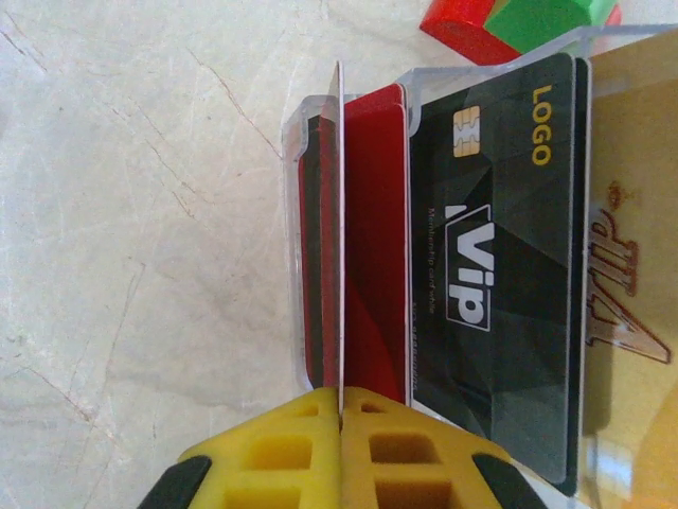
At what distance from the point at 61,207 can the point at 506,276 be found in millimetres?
138

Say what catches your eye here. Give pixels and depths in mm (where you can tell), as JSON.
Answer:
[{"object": "credit cards", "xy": [498, 244], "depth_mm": 89}, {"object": "thin card", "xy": [339, 233]}]

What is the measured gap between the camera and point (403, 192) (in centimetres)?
9.3

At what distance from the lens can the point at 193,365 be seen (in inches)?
5.79

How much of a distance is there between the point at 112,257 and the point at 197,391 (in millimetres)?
55

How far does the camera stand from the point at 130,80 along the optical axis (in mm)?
136

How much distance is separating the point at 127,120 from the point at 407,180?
10.0 cm

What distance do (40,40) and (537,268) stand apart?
0.526 ft

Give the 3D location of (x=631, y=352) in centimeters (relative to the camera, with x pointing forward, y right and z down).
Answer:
(7.6, 5.5, 1.8)

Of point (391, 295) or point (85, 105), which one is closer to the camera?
point (391, 295)

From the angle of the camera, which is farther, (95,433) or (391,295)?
(95,433)

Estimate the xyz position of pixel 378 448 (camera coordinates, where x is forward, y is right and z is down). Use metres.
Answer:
(0.072, 0.008, 0.033)

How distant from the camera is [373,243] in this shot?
0.330ft

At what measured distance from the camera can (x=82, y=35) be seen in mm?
133

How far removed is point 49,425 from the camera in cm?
14.4

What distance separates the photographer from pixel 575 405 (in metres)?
0.079

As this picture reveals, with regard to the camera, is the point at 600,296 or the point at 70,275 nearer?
the point at 600,296

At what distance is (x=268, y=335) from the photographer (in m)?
0.149
